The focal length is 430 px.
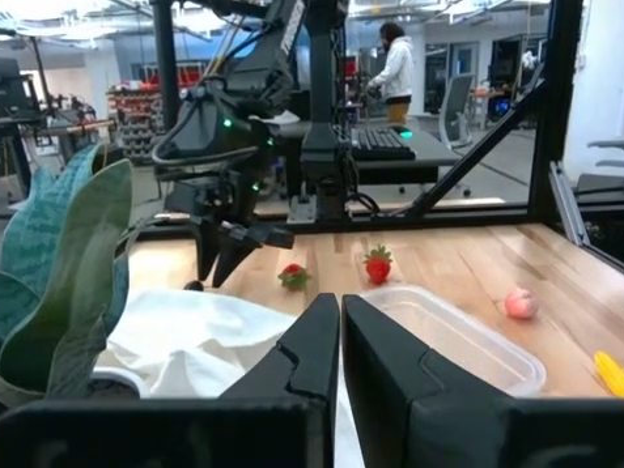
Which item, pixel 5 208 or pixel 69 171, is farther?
pixel 5 208

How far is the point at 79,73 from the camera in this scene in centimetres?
427.2

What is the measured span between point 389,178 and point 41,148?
3.729 m

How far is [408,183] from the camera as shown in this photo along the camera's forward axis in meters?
1.018

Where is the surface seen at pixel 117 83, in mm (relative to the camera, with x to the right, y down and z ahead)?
(-2029, -1570, 4338)

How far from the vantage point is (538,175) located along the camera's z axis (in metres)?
0.739

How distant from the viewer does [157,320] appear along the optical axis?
0.406 metres

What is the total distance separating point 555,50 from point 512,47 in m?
4.087

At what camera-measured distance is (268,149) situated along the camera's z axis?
1.659ft

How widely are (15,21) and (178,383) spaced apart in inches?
202.98

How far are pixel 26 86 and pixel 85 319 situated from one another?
4.353 meters

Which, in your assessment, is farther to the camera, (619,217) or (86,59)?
(86,59)

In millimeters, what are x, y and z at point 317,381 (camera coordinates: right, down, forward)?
(1, 22, 62)

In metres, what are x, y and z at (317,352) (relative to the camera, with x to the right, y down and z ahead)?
(0.001, 0.020, 0.072)

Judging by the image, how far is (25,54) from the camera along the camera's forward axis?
13.521 feet

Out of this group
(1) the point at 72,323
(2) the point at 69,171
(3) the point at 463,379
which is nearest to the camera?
(3) the point at 463,379

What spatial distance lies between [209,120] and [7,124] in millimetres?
3870

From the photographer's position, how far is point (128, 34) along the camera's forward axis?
13.829ft

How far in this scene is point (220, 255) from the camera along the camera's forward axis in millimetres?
529

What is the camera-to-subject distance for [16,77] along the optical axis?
11.601ft

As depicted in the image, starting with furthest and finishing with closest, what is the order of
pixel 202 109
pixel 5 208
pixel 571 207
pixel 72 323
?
pixel 5 208, pixel 571 207, pixel 202 109, pixel 72 323

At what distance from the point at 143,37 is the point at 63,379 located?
15.691 feet
